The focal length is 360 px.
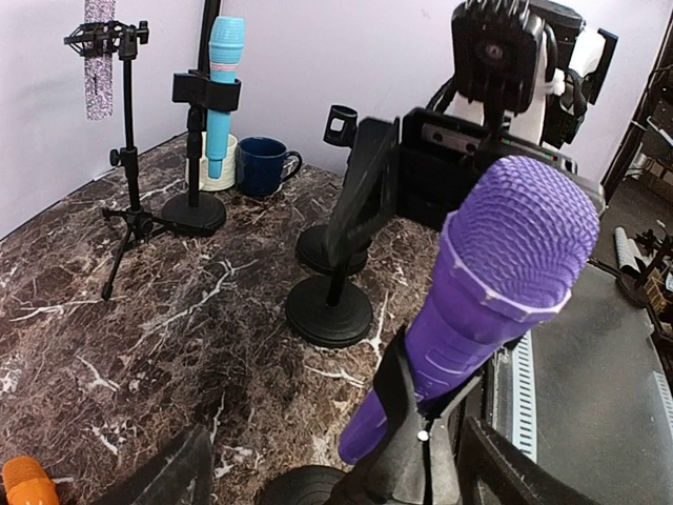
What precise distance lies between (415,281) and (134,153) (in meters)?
0.45

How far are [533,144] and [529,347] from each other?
1.358ft

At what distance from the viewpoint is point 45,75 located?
0.41 meters

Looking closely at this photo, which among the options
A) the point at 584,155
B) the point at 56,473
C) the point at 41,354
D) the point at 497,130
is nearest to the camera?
the point at 497,130

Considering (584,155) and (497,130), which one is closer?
(497,130)

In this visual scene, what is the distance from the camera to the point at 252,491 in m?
0.27

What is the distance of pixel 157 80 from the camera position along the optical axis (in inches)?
27.12

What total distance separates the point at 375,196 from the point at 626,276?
0.90 m

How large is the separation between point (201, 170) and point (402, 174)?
489 mm

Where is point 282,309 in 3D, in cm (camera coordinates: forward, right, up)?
(45.9, -5.9, -7.2)

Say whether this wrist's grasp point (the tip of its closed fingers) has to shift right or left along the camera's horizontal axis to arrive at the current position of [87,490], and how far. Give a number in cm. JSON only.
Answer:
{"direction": "left", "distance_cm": 22.1}

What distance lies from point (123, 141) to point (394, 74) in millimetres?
604

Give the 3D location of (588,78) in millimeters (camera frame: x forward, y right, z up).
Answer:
(359, 352, 237)

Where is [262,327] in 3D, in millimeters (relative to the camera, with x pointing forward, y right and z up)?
(428, -80, -90)

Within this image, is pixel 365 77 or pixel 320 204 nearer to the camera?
pixel 320 204

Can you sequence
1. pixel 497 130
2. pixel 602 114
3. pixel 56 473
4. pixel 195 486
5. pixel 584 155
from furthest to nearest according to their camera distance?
pixel 584 155 → pixel 602 114 → pixel 56 473 → pixel 497 130 → pixel 195 486

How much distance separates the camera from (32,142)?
44.3 cm

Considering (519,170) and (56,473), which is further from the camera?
(56,473)

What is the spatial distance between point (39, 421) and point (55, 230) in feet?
1.08

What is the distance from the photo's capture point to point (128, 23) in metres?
0.53

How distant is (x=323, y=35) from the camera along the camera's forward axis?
27.77 inches

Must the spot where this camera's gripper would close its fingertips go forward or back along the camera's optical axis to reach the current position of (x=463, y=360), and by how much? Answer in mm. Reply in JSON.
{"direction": "forward", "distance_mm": 29}

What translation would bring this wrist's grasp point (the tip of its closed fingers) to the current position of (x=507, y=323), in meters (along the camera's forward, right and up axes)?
(0.007, 0.052, 0.033)

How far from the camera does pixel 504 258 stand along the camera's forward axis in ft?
0.31

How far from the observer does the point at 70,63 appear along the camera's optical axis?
0.45 meters

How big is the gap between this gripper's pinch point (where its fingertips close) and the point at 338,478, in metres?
0.26

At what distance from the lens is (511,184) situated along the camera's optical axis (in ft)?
0.30
